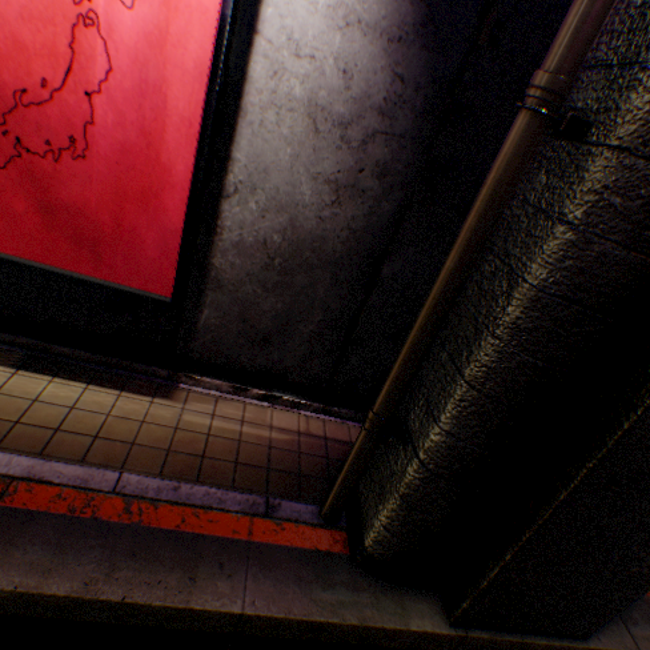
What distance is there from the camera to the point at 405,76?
4064mm

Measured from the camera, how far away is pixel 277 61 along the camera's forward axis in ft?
12.9

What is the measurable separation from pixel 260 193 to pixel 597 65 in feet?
9.45

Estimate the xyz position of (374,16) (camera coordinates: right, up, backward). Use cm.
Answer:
(43, 257, -385)

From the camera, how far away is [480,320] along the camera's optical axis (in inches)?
120

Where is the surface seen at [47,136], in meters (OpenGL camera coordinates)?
(-2.14, 1.43, -3.49)

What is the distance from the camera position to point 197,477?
408 cm

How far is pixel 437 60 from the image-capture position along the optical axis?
402 centimetres

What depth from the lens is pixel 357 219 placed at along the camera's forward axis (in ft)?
15.1

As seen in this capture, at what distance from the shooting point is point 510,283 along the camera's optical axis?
9.27ft

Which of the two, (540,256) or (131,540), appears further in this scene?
(131,540)

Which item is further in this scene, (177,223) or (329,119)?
(329,119)

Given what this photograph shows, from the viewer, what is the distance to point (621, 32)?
2.52 metres

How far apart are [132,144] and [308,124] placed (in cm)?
157

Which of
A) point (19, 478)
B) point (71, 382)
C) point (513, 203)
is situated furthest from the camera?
point (71, 382)

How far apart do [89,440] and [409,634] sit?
3443 mm

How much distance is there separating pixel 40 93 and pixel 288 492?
3937 mm

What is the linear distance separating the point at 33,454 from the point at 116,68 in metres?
3.22

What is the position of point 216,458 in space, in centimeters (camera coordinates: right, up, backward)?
(-113, -142, -436)

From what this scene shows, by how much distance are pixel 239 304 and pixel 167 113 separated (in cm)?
204

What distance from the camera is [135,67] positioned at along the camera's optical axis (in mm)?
3330

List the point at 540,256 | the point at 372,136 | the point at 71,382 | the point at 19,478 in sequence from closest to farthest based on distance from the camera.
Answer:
the point at 540,256 < the point at 19,478 < the point at 372,136 < the point at 71,382
